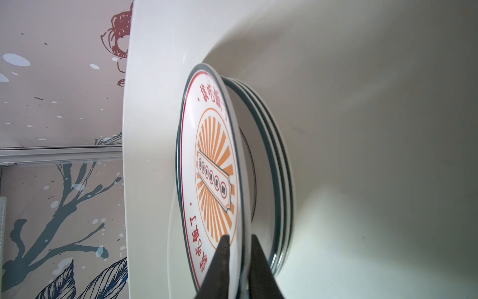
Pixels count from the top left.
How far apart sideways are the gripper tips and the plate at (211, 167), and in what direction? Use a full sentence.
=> Centering the tool tip on the plate at (211, 167) calls for a sideways translation of 0.9 in left.
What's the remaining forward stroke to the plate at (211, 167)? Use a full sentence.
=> To be level with the plate at (211, 167), the gripper must still advance 2.8 in.
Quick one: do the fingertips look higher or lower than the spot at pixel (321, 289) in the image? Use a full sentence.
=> The fingertips are higher in the image.
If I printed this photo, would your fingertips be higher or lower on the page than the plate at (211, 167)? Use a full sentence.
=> In the photo, the fingertips appear lower than the plate at (211, 167).
